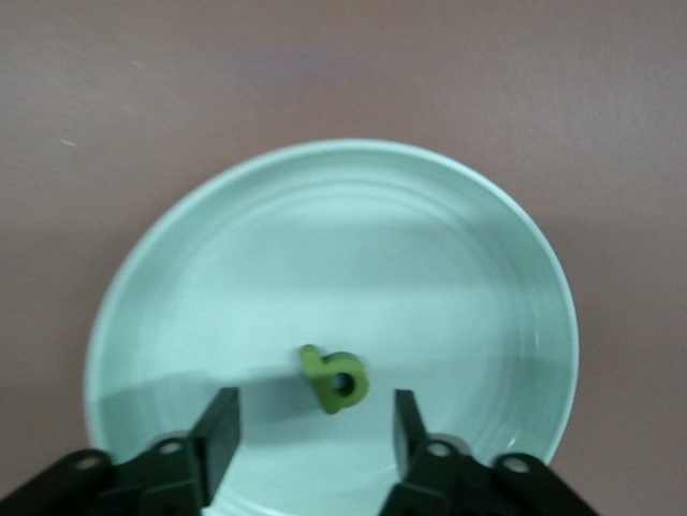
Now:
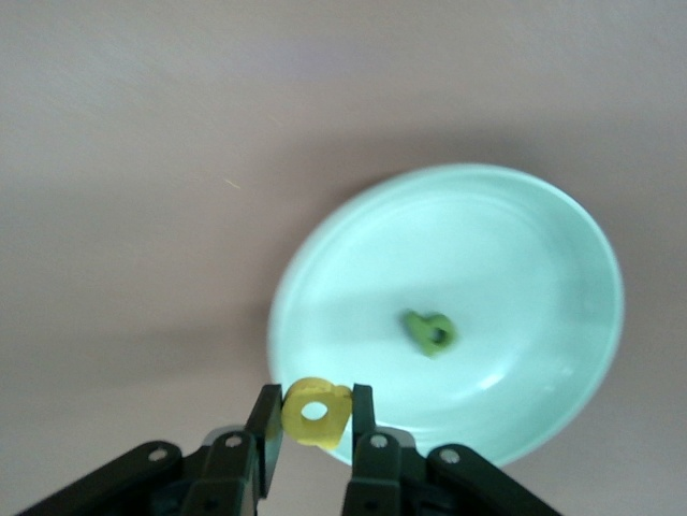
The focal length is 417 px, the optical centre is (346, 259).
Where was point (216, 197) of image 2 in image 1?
[38, 155]
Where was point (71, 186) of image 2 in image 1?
out of view
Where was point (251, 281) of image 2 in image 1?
[82, 282]
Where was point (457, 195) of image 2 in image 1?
[372, 185]
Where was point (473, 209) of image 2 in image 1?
[393, 208]
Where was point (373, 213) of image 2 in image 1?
[253, 196]
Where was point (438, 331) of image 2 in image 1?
[343, 376]
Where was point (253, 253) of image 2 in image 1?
[88, 242]
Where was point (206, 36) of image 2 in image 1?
out of view
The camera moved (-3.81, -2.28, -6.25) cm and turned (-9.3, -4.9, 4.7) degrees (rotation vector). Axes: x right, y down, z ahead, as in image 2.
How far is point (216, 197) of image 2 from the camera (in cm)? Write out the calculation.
In image 1: (38, 155)
Lens distortion: small
Corrected for the turn = (38, 155) rotated by (9.3, 4.9, -4.7) degrees = (67, 113)
Disparity in x = 67 - 216 = -149 px
Pixels from centre = 67 - 346 = -279 px
Depth = (focal length * move right - pixels from centre * move ahead) / disparity = (417 * (-3.81) - (-279) * (-6.25)) / (-149) = (-1588.77 - 1743.75) / (-149) = -3332.52 / (-149) = 22.4 cm
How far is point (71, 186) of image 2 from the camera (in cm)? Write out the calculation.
In image 1: out of view, so can't triangulate
Depth: about 21.4 cm
